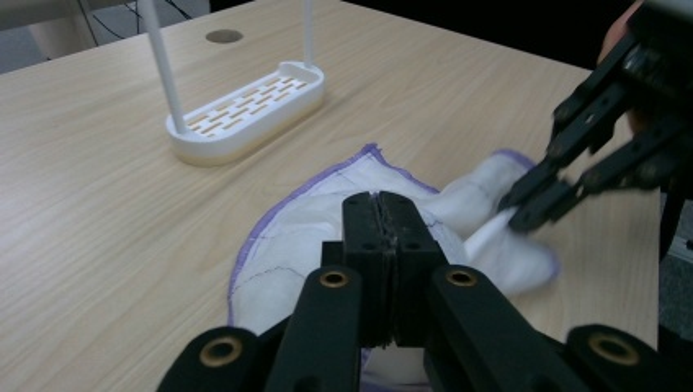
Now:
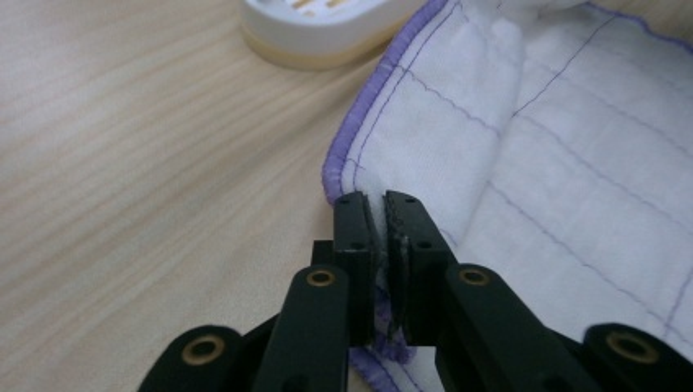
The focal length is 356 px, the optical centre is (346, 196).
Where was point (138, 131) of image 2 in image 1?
[108, 213]
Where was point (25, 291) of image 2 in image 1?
[43, 301]
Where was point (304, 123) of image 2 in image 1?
[211, 195]
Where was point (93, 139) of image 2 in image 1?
[81, 220]
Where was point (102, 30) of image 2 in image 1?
[84, 161]
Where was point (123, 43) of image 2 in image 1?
[98, 166]
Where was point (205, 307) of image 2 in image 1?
[149, 295]
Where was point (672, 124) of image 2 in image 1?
[436, 164]
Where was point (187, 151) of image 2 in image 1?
[138, 219]
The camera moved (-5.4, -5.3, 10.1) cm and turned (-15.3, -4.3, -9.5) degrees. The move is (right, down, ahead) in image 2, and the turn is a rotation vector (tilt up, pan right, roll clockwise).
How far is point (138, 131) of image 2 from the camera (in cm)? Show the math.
Same point in image 1: (108, 213)
Lens distortion: small
Corrected for the turn = (108, 213) rotated by (15.3, 4.3, 9.5) degrees = (145, 81)
Disparity in y = 81 - 131 = -50 px
Pixels from centre = 81 - 196 = -115 px
Depth = (focal length * move down - pixels from centre * move ahead) / disparity = (356 * (-5.3) - (-115) * 10.1) / (-50) = (-1886.8 - (-1161.5)) / (-50) = -725.3 / (-50) = 14.5 cm
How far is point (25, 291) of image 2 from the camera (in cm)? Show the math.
Same point in image 1: (43, 301)
Lens distortion: small
Corrected for the turn = (43, 301) rotated by (15.3, 4.3, 9.5) degrees = (88, 156)
Disparity in y = 156 - 291 = -135 px
Pixels from centre = 156 - 196 = -40 px
Depth = (focal length * move down - pixels from centre * move ahead) / disparity = (356 * (-5.3) - (-40) * 10.1) / (-135) = (-1886.8 - (-404)) / (-135) = -1482.8 / (-135) = 11.0 cm
